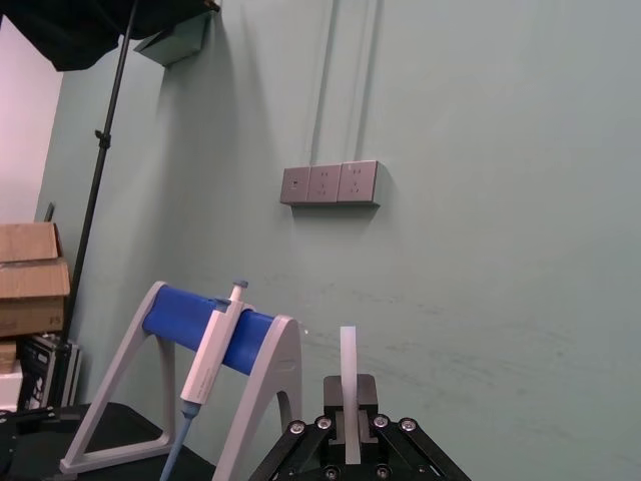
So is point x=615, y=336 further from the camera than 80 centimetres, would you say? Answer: nope
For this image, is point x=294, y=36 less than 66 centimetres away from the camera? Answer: nope
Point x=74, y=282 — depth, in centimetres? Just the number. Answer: 106.3
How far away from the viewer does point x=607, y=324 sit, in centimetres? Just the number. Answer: 55.5
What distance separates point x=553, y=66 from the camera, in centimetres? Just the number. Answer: 65.5
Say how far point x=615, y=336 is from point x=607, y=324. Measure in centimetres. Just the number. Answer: 1.8
